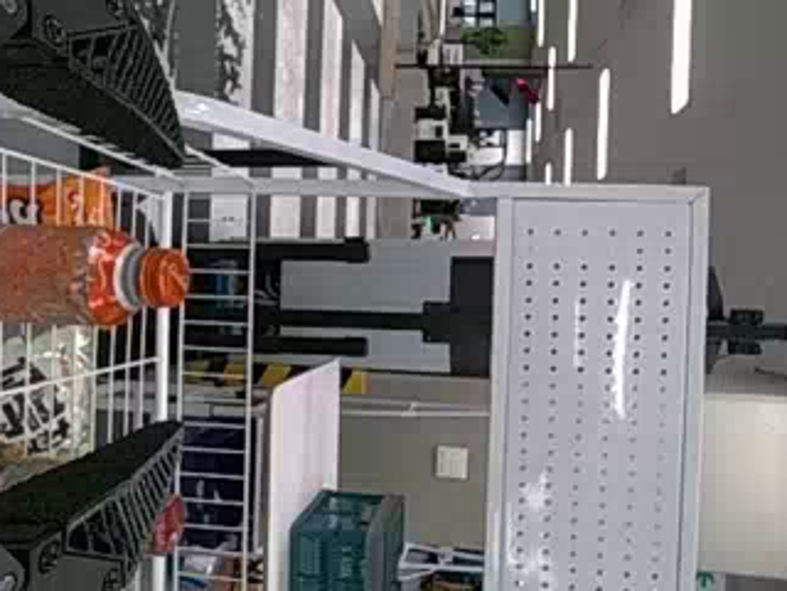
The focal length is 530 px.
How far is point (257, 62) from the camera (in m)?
2.95
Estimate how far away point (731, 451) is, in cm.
198.3
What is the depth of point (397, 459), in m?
2.19
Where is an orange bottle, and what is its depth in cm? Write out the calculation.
Location: (45, 277)
Edges: (75, 227), (75, 323)
Size in the image = 323 − 227 = 96 px
Physical size ≈ 5.9 cm
Depth = focal length × physical size / size in the image = 530 × 5.9 / 96 = 32.6 cm
